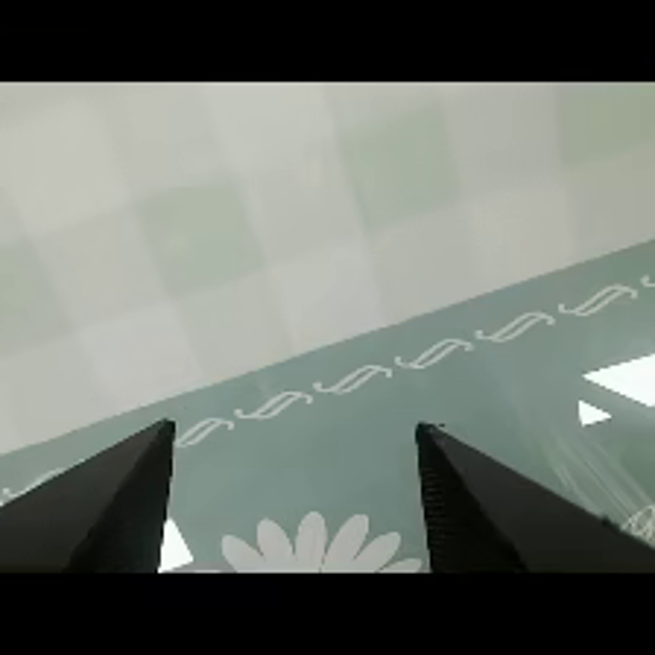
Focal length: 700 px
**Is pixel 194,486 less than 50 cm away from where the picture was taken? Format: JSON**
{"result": true}

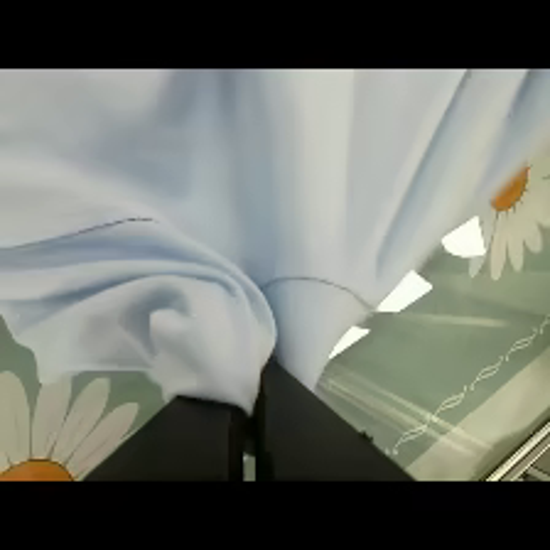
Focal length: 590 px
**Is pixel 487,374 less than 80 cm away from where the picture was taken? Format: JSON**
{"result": true}

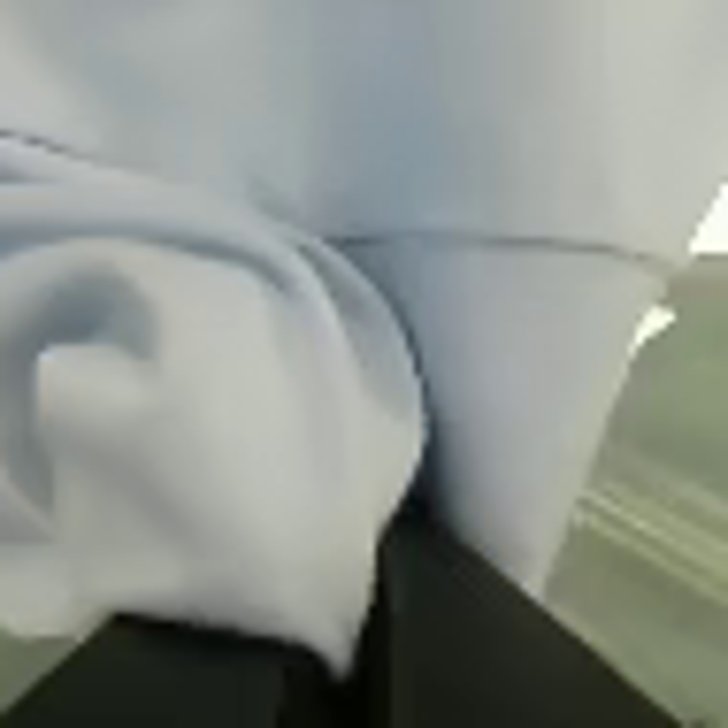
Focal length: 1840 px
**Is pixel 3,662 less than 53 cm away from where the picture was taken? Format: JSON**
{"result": true}

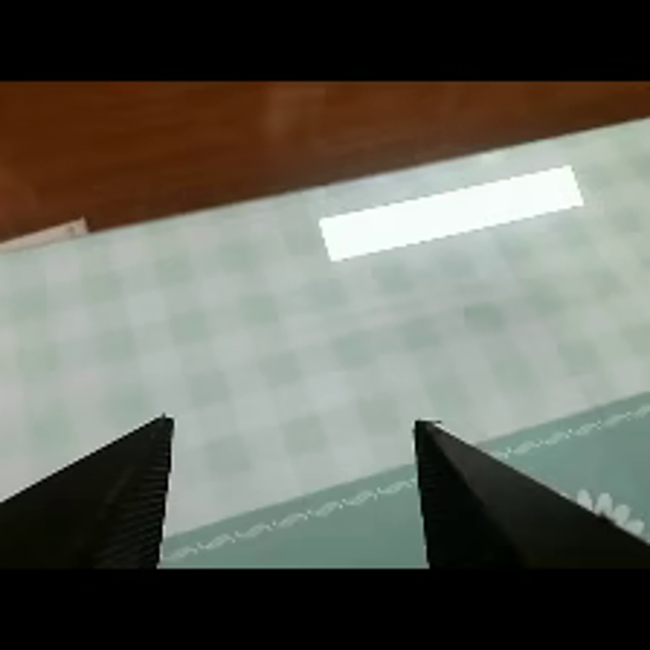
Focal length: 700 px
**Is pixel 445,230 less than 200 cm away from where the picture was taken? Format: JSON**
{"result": true}

